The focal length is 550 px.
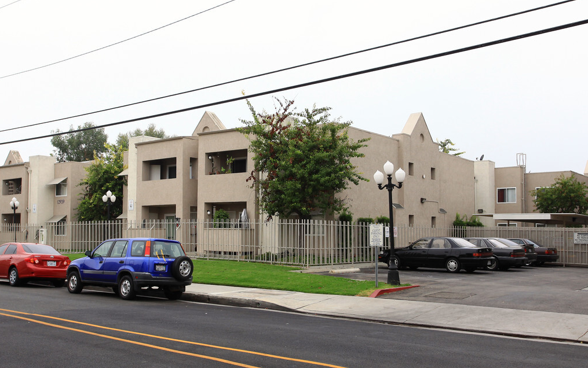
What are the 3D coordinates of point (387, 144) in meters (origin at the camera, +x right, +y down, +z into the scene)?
(5.51, -2.33, 32.44)

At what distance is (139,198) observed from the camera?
34166 millimetres

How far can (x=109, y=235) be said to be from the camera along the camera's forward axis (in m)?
31.9

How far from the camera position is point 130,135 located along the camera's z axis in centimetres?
7279

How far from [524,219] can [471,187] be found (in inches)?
368

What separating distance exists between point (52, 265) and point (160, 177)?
53.6ft

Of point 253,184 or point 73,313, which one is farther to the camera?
point 253,184

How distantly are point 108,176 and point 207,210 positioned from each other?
1377cm

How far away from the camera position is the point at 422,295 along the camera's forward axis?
15.8 metres

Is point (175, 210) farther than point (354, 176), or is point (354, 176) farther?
point (175, 210)

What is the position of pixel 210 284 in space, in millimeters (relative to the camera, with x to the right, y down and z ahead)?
(-2815, 3391, 18630)

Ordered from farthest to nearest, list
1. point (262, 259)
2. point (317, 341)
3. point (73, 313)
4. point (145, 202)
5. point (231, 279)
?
point (145, 202) > point (262, 259) > point (231, 279) > point (73, 313) > point (317, 341)

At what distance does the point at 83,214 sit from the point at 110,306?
3043cm

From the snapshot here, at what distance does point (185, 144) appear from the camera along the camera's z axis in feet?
106

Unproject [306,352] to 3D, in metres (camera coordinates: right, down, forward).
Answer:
(0.19, 2.59, 8.51)

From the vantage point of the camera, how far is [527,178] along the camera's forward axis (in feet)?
149

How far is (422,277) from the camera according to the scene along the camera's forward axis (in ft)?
69.5

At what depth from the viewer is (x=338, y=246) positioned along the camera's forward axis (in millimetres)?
26361

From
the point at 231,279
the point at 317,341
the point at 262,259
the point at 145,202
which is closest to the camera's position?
the point at 317,341

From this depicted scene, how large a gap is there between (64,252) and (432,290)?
75.1 ft

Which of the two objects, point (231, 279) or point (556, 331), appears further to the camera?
point (231, 279)

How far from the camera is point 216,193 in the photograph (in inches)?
1183

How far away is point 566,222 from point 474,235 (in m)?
12.6
